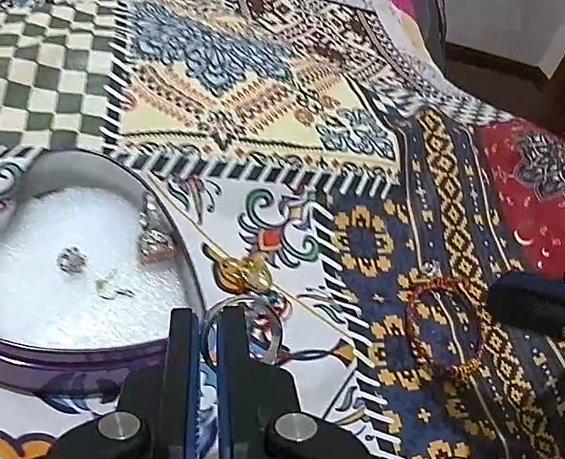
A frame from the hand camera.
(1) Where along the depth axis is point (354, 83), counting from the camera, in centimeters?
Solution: About 38 cm from the camera.
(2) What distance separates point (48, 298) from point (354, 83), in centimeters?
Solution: Close to 28 cm.
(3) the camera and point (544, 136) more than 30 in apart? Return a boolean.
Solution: False
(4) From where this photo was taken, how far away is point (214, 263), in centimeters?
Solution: Depth: 25 cm.
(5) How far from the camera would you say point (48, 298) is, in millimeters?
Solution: 177 mm, roughly.
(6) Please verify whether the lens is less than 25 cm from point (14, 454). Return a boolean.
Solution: True
